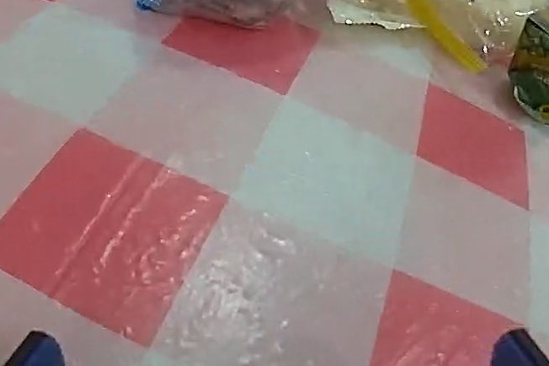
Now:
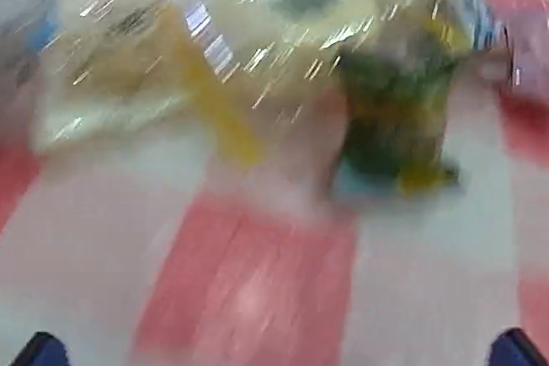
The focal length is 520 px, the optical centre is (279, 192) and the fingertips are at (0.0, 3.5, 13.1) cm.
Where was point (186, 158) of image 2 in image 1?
[416, 61]
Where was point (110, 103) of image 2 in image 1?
[369, 10]
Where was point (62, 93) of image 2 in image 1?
out of view
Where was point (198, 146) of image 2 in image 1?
[422, 56]
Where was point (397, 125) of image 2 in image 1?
out of view
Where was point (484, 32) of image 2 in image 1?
out of view
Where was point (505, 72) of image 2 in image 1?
out of view
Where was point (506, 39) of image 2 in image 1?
out of view
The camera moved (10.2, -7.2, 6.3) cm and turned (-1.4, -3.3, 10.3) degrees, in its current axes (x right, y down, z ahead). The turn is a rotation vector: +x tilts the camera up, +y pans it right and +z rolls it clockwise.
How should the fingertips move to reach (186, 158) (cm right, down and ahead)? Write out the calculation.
Same point in image 1: (416, 61)
Lens distortion: small
With the camera's turn undone = (416, 61) rotated by (1.4, 3.3, -10.3) degrees = (422, 20)
Disparity in x = 422 − 186 = 236 px
Pixels from centre = 422 − 279 = 143 px
Depth = (focal length × move right − pixels from centre × move ahead) ÷ disparity = (520 × 10.2 − 143 × 6.3) ÷ 236 = (5304 − 900.9) ÷ 236 = 4403.1 ÷ 236 = 18.7 cm
Right of the camera = (x − centre x) × depth ÷ focal length = (186 − 279) × 18.7 ÷ 520 = -3.3 cm
Down from the camera = (y − centre y) × depth ÷ focal length = (158 − 192) × 18.7 ÷ 520 = -1.2 cm
Offset = (right, down, depth) − fingertips = (-3.3, -1.2, 18.7) − (0.0, 3.5, 13.1) = (-3.3, -4.7, 5.6) cm
Is that point where the fingertips would close? no
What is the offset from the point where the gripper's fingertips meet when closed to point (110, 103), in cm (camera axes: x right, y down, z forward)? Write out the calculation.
Same point in image 1: (369, 10)
Lens distortion: noticeable, but triangulation still works here
With the camera's turn undone = (369, 10) rotated by (1.4, 3.3, -10.3) degrees = (365, -22)
Disparity in x = 365 − 110 = 255 px
Pixels from centre = 365 − 279 = 86 px
Depth = (focal length × move right − pixels from centre × move ahead) ÷ disparity = (520 × 10.2 − 86 × 6.3) ÷ 255 = (5304 − 541.8) ÷ 255 = 4762.2 ÷ 255 = 18.7 cm
Right of the camera ≈ -6.4 cm
Down from the camera ≈ -3.4 cm
Offset = (right, down, depth) − fingertips = (-6.4, -3.4, 18.7) − (0.0, 3.5, 13.1) = (-6.4, -6.9, 5.6) cm
Is that point where the fingertips would close? no
